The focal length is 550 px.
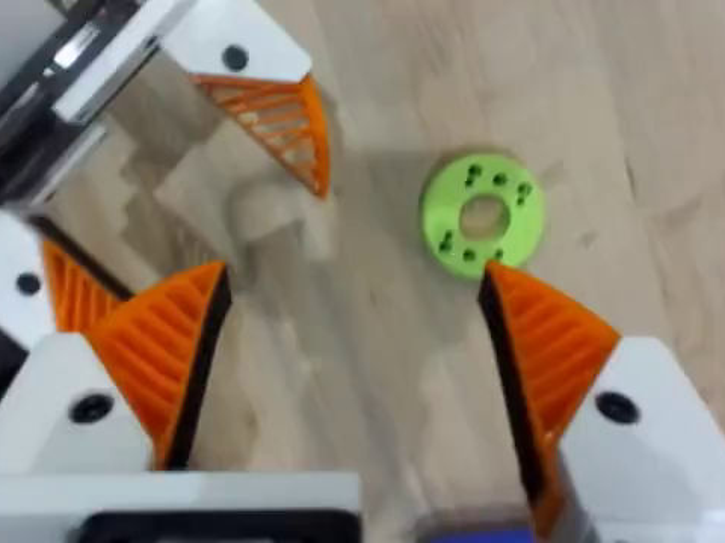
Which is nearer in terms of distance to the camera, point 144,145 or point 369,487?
point 144,145

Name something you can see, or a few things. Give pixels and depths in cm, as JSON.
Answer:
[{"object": "green disc", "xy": [482, 214], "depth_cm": 40.5}]

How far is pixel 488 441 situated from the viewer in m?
0.438

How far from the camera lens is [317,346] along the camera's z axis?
42.0 cm

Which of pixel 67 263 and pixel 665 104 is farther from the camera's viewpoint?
pixel 665 104

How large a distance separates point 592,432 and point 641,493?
0.015 m

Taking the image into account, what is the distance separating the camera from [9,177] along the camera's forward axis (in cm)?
22.0

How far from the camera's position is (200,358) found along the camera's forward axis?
0.462 ft

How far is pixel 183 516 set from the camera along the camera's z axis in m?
0.088

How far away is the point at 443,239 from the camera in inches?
15.40

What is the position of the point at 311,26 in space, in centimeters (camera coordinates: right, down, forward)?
(-3.5, -17.1, 38.2)

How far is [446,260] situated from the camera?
395 millimetres

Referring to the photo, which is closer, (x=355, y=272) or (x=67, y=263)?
(x=67, y=263)

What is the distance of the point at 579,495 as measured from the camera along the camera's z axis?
10.0 cm

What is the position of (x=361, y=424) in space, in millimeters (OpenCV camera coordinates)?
(-1, 119, 431)

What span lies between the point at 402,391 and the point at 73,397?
33.3 cm

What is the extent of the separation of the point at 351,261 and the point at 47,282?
0.223m

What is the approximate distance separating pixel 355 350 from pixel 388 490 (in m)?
0.118
